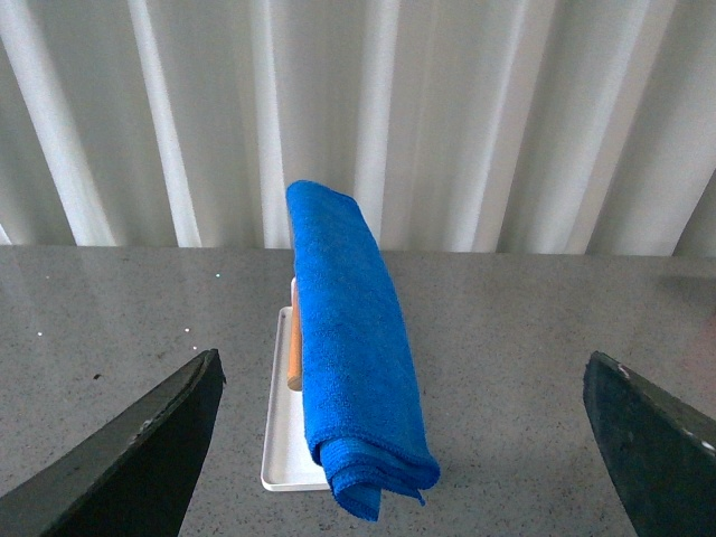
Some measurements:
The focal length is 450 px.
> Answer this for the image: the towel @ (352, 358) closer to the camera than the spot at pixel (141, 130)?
yes
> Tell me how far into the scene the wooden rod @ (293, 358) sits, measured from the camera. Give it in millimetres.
The depth is 324 millimetres.
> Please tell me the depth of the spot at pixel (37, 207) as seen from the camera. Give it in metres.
It's about 0.713 metres away.
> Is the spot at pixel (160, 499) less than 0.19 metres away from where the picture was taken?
yes
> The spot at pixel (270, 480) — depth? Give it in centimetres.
37.5 centimetres from the camera.
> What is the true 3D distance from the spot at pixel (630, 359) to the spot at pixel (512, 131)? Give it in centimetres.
Roughly 34.0 centimetres in a straight line.
